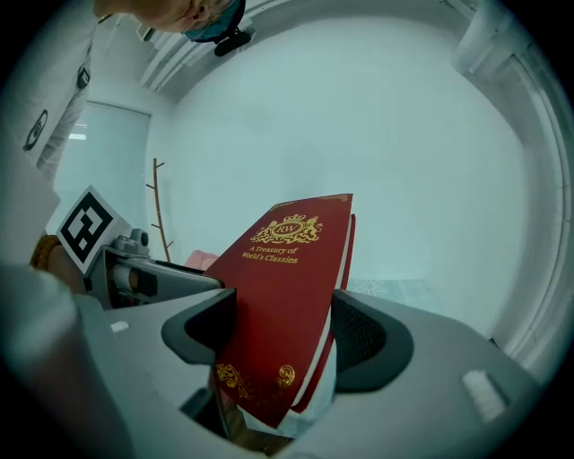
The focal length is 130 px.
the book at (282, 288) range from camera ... 9.9 centimeters
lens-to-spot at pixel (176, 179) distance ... 118.3 centimeters
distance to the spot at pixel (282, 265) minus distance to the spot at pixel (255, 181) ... -66.9 centimeters
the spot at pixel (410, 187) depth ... 47.4 centimeters
